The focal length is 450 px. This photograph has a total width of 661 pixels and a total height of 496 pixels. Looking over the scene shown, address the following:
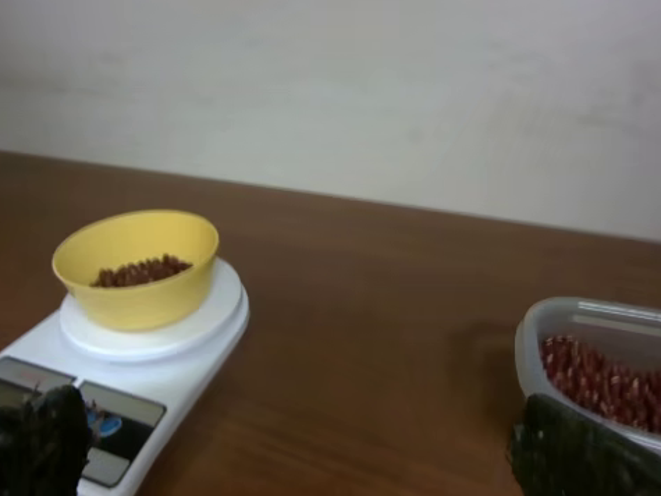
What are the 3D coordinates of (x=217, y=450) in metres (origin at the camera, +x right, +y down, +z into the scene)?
(-0.071, 0.128, 0.281)

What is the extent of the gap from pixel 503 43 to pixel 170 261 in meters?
0.422

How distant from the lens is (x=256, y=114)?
626mm

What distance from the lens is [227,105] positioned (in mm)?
631

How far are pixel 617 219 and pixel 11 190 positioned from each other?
818 mm

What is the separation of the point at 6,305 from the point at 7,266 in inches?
3.06

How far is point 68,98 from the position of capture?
0.703 metres

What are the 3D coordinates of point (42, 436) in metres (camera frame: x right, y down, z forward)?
(-0.051, 0.034, 0.077)

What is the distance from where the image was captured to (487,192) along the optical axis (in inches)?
23.00

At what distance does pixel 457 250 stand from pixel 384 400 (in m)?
0.247

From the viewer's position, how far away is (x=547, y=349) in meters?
0.297

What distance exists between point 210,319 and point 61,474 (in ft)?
0.844

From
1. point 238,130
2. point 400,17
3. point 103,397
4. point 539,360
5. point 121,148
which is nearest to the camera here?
point 539,360

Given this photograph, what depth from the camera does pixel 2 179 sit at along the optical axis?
2.218ft

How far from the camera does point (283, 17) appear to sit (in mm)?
557

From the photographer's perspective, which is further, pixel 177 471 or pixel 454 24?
pixel 454 24

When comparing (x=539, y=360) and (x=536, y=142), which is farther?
(x=536, y=142)

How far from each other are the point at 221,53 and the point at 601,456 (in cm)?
63.3

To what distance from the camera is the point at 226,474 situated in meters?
0.268

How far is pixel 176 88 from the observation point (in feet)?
2.105

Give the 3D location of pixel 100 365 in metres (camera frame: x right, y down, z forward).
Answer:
(-0.161, 0.083, 0.307)

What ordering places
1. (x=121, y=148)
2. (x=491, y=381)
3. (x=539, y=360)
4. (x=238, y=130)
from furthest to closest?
(x=121, y=148) → (x=238, y=130) → (x=491, y=381) → (x=539, y=360)

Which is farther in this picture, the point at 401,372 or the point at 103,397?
the point at 401,372
